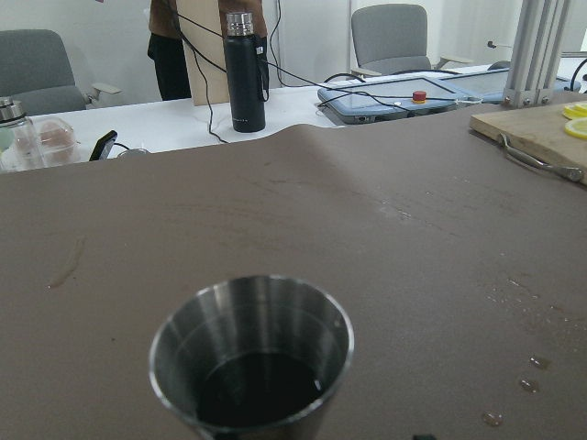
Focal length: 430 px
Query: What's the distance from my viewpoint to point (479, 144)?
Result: approximately 50.9 centimetres
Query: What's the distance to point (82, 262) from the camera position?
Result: approximately 33.2 centimetres
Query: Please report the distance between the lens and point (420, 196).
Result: approximately 40.1 centimetres
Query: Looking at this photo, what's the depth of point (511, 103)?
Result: approximately 61.4 centimetres
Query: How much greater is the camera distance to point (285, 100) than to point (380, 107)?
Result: approximately 19.6 centimetres
